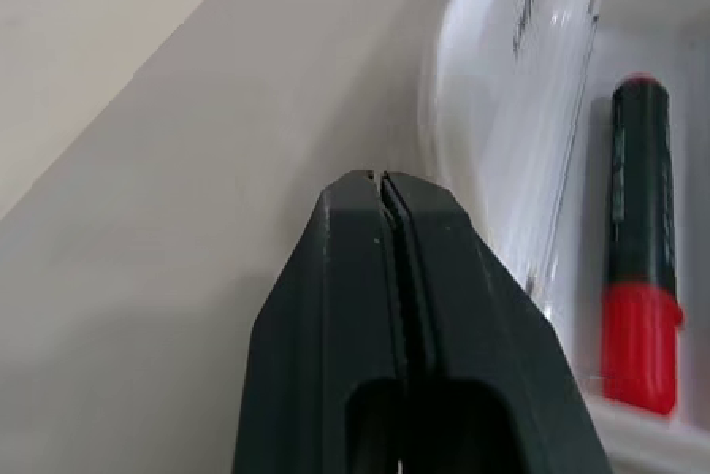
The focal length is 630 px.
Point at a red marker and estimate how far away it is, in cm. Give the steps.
Position in the image: (644, 316)
Opposite edges: (609, 242), (674, 245)
Apparent size = √((674 − 609)² + (245 − 242)²) = 65 px
Actual size ≈ 1.6 cm
Distance = focal length × actual size ÷ apparent size = 630 × 1.6 ÷ 65 = 15.5 cm
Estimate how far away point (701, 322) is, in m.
0.16
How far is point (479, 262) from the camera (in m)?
0.07
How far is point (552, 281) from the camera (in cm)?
16.7
